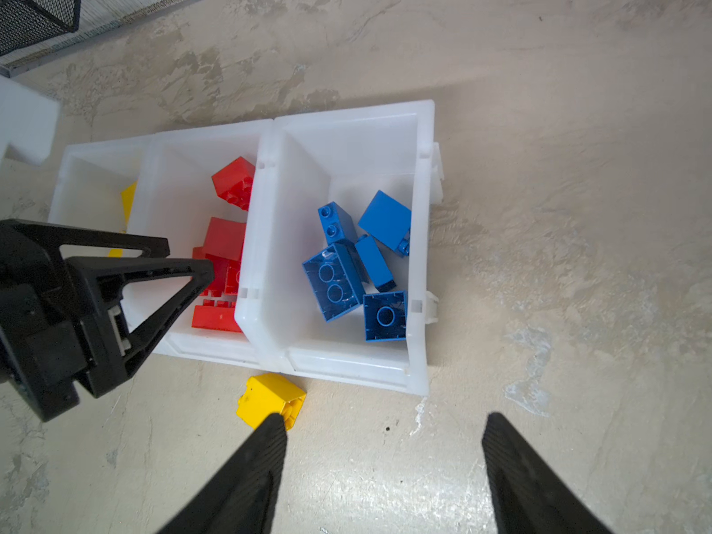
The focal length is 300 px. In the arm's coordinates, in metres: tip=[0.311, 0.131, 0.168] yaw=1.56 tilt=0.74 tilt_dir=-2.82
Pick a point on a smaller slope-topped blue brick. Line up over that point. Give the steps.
Smaller slope-topped blue brick: pixel (385, 306)
Spot straight below the gripper: (441, 379)
Gap right in the image ≈ -0.034 m
Gap up in the image ≈ 0.050 m
Image right, in the arm's axes = (cos(yaw), sin(yaw)) = (cos(1.56), sin(1.56)) = (0.011, 1.000)
Image up, in the arm's axes = (-sin(yaw), cos(yaw)) = (-1.000, 0.011)
Move = gap right * image right + gap up * image up = -0.034 * (0.011, 1.000) + 0.050 * (-1.000, 0.011) = (-0.050, -0.033) m
Target = tip + move = (0.311, 0.131) + (-0.050, -0.033) = (0.261, 0.098) m
Length of the move = sqrt((-0.050)^2 + (-0.033)^2) = 0.060 m
Lined up before the move (within 0.02 m)? 0.060 >= 0.02, so no
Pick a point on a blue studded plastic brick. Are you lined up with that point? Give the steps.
Blue studded plastic brick: pixel (332, 271)
Spot straight below the gripper: (441, 379)
Gap right in the image ≈ -0.077 m
Gap up in the image ≈ 0.076 m
Image right, in the arm's axes = (cos(yaw), sin(yaw)) = (cos(1.56), sin(1.56)) = (0.011, 1.000)
Image up, in the arm's axes = (-sin(yaw), cos(yaw)) = (-1.000, 0.011)
Move = gap right * image right + gap up * image up = -0.077 * (0.011, 1.000) + 0.076 * (-1.000, 0.011) = (-0.077, -0.076) m
Target = tip + move = (0.311, 0.131) + (-0.077, -0.076) = (0.234, 0.055) m
Length of the move = sqrt((-0.077)^2 + (-0.076)^2) = 0.108 m
Lined up (within 0.02 m)? 0.108 >= 0.02, so no
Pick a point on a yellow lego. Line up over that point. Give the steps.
Yellow lego: pixel (272, 395)
Spot straight below the gripper: (441, 379)
Gap right in the image ≈ -0.132 m
Gap up in the image ≈ -0.013 m
Image right, in the arm's axes = (cos(yaw), sin(yaw)) = (cos(1.56), sin(1.56)) = (0.011, 1.000)
Image up, in the arm's axes = (-sin(yaw), cos(yaw)) = (-1.000, 0.011)
Move = gap right * image right + gap up * image up = -0.132 * (0.011, 1.000) + (-0.013) * (-1.000, 0.011) = (0.012, -0.132) m
Target = tip + move = (0.311, 0.131) + (0.012, -0.132) = (0.323, -0.001) m
Length of the move = sqrt(0.012^2 + (-0.132)^2) = 0.133 m
Lined up before the move (within 0.02 m)? 0.133 >= 0.02, so no
